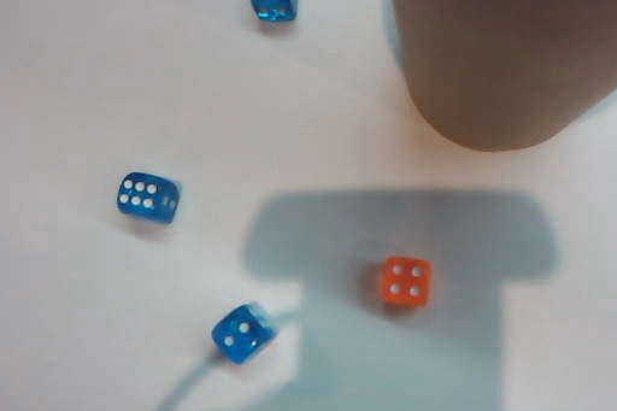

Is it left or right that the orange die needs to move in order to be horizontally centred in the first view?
left
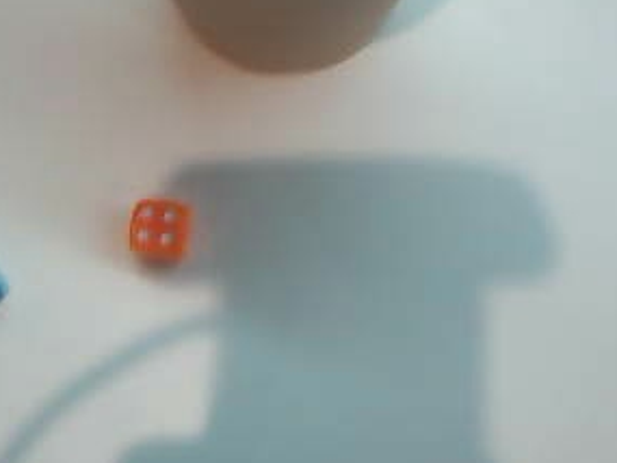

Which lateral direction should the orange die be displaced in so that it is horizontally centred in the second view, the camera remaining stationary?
right
